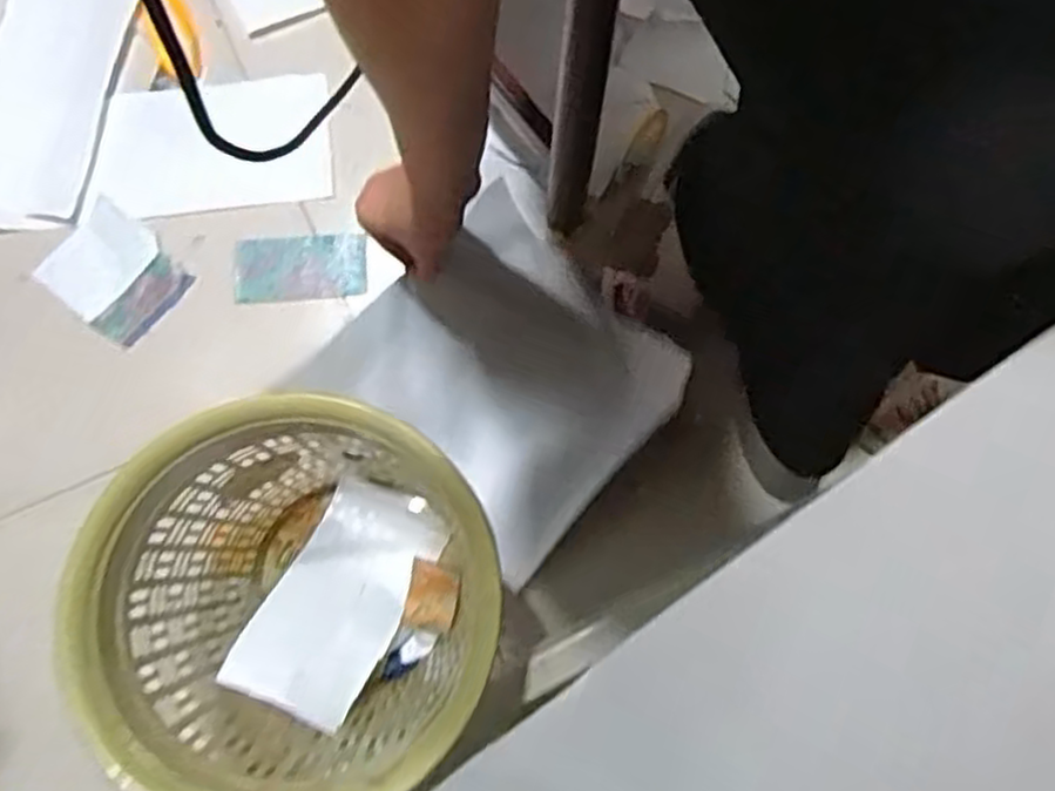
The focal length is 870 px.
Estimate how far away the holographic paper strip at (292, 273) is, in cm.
82.4
